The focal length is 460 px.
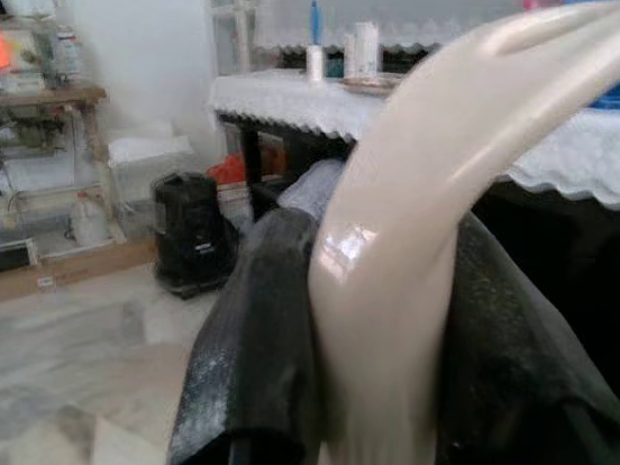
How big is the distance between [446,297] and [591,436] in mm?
38

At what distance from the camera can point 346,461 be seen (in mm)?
71

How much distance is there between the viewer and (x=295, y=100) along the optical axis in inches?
47.26

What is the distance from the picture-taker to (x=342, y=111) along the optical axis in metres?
1.039

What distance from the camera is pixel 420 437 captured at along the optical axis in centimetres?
6.9

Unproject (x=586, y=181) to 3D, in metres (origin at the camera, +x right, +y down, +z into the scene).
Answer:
(0.396, -0.073, 0.650)

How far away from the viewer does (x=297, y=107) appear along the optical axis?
119.9 cm

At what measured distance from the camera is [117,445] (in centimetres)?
102.3

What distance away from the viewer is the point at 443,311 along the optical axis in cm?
6.2

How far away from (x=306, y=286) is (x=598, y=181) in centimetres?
70.5

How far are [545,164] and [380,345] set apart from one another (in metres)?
0.723

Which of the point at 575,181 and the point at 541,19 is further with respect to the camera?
the point at 575,181

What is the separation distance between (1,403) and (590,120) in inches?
55.86

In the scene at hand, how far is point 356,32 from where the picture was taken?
112.2cm

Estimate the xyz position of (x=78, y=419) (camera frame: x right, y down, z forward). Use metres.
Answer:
(-0.564, 0.455, 1.097)

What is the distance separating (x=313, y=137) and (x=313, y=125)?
40 mm

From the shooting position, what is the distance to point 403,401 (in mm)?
66

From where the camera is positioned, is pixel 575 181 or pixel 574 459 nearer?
pixel 574 459

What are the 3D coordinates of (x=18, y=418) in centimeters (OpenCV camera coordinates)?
(-71.6, 45.7, 110.8)

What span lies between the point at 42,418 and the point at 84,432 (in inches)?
5.47
